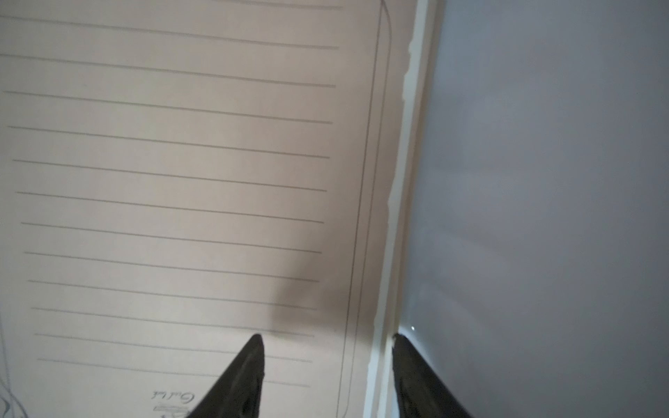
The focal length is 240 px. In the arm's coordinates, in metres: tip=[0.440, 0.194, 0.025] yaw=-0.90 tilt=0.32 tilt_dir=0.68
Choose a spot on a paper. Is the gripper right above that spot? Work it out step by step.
Paper: at (193, 142)
Where the gripper would land: (328, 334)
Gap right in the picture ≈ -0.051 m
Gap up in the picture ≈ 0.075 m
Picture right, in the arm's axes = (cos(yaw), sin(yaw)) = (cos(-0.90), sin(-0.90)) = (0.622, -0.783)
Picture up, in the arm's axes = (-sin(yaw), cos(yaw)) = (0.783, 0.622)
Move = gap right × picture right + gap up × picture up = -0.051 × (0.622, -0.783) + 0.075 × (0.783, 0.622) = (0.027, 0.087) m
Goal = tip + move = (0.440, 0.194) + (0.027, 0.087) = (0.467, 0.281) m
Length of the move = √(0.027² + 0.087²) = 0.091 m
Lined up (within 0.02 m)? 0.091 ≥ 0.02, so no
